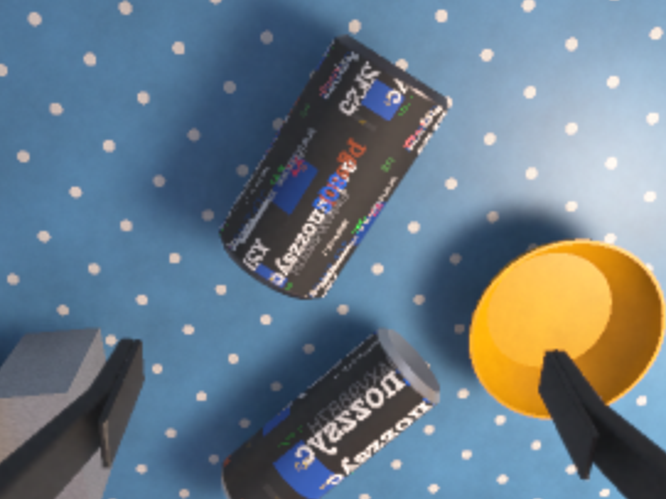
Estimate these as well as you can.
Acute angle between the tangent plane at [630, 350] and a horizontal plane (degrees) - 60°
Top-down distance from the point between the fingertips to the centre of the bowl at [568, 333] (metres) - 0.17 m
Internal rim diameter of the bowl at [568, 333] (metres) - 0.11 m
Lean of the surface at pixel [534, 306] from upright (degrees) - 90°
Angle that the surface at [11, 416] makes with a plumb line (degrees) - 90°
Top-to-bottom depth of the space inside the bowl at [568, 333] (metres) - 0.03 m
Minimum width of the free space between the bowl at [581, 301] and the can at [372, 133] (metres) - 0.08 m
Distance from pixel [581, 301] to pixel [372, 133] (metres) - 0.19 m
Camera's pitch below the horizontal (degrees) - 68°
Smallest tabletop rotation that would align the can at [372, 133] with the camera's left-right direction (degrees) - 58°
